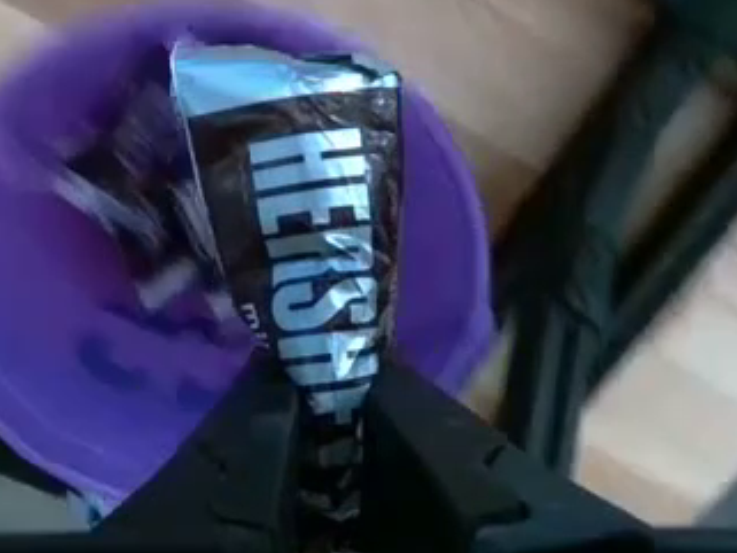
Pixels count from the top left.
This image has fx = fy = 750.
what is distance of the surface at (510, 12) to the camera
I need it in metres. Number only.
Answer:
0.288
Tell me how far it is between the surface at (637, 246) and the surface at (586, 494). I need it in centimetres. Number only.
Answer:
27.5
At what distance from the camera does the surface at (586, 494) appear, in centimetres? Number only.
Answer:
6.8
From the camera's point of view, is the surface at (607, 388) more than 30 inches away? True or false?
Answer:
False
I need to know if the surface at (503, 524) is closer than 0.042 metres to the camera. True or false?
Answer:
False
